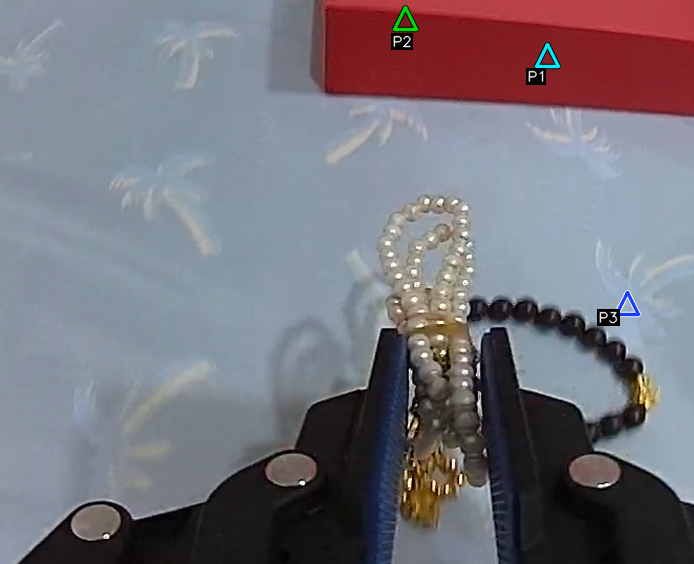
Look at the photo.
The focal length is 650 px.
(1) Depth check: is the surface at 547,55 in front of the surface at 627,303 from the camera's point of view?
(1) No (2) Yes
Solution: (1) No
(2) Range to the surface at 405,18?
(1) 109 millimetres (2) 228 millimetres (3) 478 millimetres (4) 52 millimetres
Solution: (2) 228 millimetres
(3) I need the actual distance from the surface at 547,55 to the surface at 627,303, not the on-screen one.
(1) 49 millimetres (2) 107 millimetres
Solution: (2) 107 millimetres
